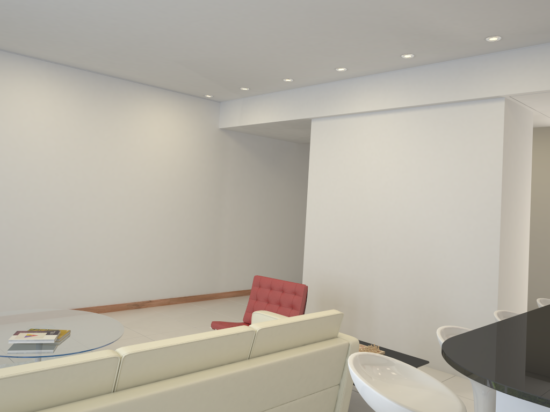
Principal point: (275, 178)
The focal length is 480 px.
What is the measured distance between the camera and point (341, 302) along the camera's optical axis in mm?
5791

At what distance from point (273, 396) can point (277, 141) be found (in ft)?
20.6

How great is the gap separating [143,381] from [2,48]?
15.8 ft

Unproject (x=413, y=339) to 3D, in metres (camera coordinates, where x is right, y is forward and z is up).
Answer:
(1.48, 5.08, -1.73)

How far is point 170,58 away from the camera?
215 inches

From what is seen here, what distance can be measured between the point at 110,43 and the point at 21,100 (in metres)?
1.50

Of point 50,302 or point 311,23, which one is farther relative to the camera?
point 50,302

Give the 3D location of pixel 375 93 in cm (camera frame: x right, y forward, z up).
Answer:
(118, 558, 100)

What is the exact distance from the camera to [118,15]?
4.24 meters

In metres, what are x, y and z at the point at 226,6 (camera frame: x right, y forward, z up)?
(-0.39, 3.90, 1.41)

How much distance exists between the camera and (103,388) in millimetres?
2035

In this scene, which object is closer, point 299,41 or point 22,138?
point 299,41

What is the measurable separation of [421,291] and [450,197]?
1.05 meters

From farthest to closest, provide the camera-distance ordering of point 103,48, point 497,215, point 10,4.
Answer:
point 103,48 → point 497,215 → point 10,4

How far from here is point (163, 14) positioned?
4153mm

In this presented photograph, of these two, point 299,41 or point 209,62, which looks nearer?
point 299,41

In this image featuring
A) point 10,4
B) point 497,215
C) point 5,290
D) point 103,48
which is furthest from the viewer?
point 5,290

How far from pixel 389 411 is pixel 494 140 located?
12.0 ft

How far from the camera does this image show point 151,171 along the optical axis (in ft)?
22.5

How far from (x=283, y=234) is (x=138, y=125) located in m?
3.41

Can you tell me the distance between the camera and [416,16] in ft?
12.7

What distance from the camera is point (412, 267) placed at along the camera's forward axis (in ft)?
16.9

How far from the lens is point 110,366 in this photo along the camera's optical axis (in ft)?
6.65
